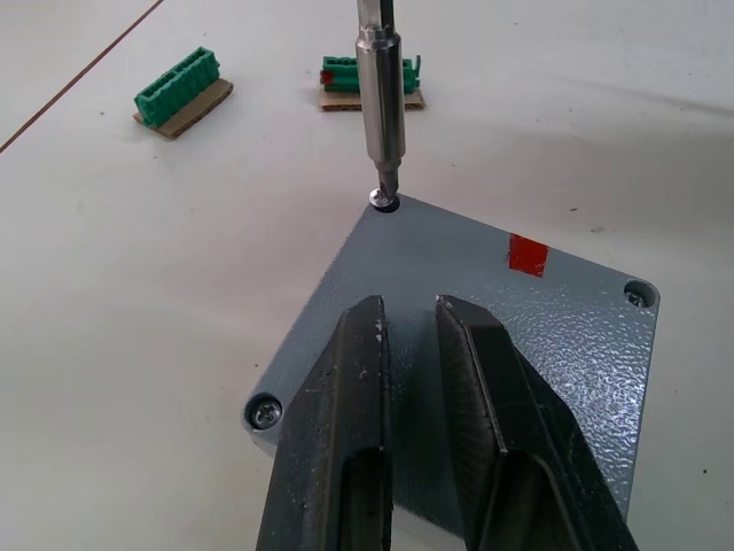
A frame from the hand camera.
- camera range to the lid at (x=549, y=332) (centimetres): 10
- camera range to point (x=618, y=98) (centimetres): 23
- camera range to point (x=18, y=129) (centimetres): 22
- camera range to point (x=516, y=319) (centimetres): 10
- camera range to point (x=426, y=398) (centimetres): 9
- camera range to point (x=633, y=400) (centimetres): 9
